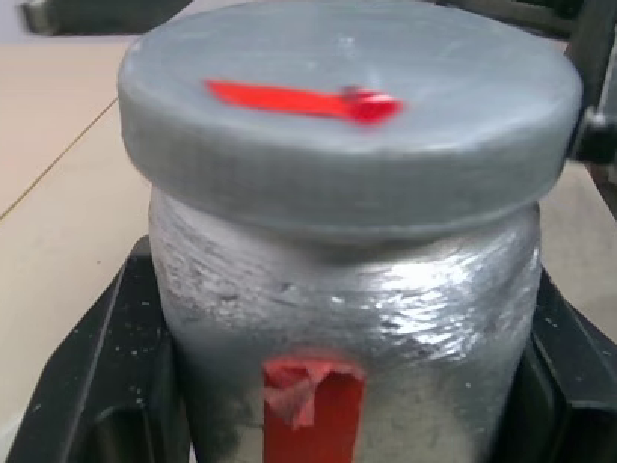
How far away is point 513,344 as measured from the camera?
6.4cm

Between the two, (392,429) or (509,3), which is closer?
(392,429)

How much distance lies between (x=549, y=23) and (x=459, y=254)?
0.247 feet

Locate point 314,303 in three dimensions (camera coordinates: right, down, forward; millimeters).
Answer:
(1, 7, 56)

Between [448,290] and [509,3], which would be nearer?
[448,290]

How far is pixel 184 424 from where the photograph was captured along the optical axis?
0.071 m

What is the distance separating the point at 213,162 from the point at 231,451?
3.5 centimetres

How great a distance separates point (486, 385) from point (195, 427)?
0.034 metres

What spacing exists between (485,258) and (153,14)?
2.52 inches

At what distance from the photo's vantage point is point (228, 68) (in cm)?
5.9

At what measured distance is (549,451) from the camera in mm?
65

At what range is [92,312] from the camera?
0.226 feet

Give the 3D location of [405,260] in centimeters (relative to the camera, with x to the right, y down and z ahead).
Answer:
(0.9, 0.3, 5.5)

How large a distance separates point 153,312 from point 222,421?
15mm

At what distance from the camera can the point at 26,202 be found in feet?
1.327

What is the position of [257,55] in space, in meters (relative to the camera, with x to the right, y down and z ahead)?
(-0.005, -0.019, 0.062)

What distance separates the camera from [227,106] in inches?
2.07

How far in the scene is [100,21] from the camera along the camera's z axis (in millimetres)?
75

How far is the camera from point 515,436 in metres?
0.069

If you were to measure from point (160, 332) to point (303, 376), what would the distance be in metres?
0.019
